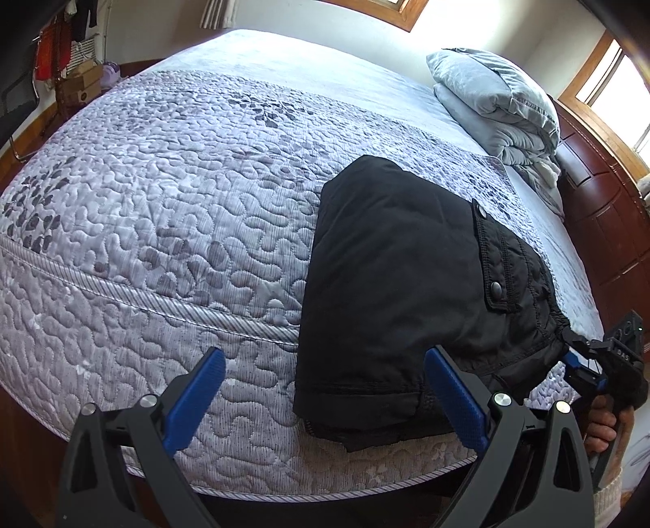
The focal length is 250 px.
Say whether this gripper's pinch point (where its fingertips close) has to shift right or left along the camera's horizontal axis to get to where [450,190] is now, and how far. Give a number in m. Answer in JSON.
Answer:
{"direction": "right", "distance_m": 0.257}

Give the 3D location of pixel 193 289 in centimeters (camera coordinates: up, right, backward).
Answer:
(-1.3, -11.1, -19.0)

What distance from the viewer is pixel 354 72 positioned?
73.3cm

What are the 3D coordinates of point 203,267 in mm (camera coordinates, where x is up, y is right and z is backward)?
(6, -107, -201)

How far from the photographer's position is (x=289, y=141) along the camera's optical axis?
13.48 inches

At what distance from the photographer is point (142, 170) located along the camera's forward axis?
0.733 feet

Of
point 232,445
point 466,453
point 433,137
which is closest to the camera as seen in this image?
point 232,445

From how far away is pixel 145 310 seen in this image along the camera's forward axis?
0.548 feet

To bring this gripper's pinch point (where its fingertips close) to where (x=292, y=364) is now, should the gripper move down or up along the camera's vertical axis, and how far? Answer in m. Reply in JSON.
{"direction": "down", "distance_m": 0.039}

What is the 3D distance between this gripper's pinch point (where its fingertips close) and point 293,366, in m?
0.08

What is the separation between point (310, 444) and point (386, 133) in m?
0.58

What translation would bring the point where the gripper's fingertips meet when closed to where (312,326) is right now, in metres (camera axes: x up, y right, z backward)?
(-0.001, -0.008, -0.035)

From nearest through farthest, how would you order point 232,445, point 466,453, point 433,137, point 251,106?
point 232,445 → point 466,453 → point 251,106 → point 433,137

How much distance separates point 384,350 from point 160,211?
0.24 meters

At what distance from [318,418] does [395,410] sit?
49 mm

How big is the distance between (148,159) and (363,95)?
64.6 centimetres

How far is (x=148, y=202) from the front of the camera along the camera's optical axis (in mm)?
207

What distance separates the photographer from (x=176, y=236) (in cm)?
20.3

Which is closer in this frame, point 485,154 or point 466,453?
point 466,453

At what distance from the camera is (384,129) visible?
503mm

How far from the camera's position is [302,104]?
0.44 m

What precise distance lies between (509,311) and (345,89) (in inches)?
28.48

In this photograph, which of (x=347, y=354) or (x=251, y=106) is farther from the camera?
(x=251, y=106)

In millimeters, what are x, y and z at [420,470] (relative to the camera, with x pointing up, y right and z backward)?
(-191, 94, -169)

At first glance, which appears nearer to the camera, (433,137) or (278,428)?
(278,428)

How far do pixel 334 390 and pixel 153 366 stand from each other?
14.0cm

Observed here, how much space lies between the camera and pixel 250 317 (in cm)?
19.8
